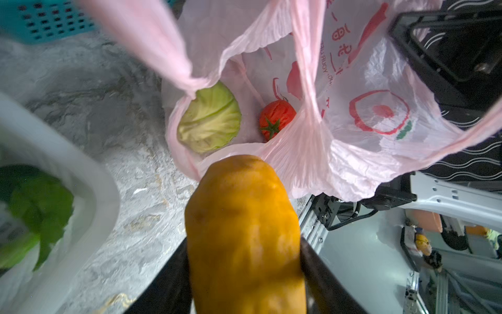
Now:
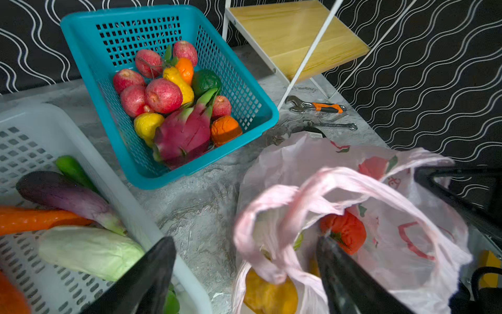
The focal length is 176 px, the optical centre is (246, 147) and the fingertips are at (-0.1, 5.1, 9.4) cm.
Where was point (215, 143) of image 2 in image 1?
out of view
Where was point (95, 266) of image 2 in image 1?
out of view
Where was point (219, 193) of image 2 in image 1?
[131, 77]
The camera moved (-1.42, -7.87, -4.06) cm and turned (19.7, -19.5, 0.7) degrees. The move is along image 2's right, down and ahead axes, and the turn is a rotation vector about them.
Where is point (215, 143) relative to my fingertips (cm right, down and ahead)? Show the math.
Same point in image 1: out of view, so can't triangulate
Depth by eye ≈ 34.3 cm
Right of the camera ≈ -6.0 cm
Down from the camera ≈ -0.6 cm
Offset = (right, down, depth) - fingertips = (-6.0, -0.6, 34.3) - (-0.1, 5.1, 9.4) = (-5.9, -5.7, 24.9) cm
Would the fingertips close on that exact spot? no
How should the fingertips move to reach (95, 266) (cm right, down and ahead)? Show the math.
Same point in image 1: out of view, so can't triangulate
Depth by eye ≈ 21.7 cm
Right of the camera ≈ -18.6 cm
Down from the camera ≈ 13.9 cm
Offset = (right, down, depth) - fingertips = (-18.6, 13.9, 21.7) - (-0.1, 5.1, 9.4) = (-18.5, 8.8, 12.3) cm
Would the fingertips close on that exact spot? no
